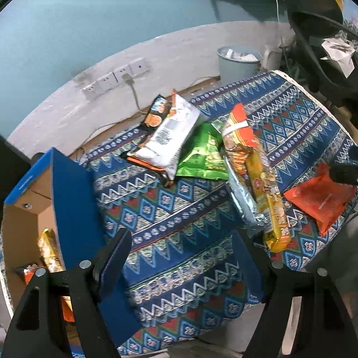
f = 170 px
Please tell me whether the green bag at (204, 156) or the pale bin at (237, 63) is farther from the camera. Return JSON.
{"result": "pale bin"}
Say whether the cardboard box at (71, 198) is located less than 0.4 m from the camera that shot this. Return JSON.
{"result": true}
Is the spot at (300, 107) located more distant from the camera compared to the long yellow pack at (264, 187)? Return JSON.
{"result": true}
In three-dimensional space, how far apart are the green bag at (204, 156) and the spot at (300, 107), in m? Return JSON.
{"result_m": 0.321}
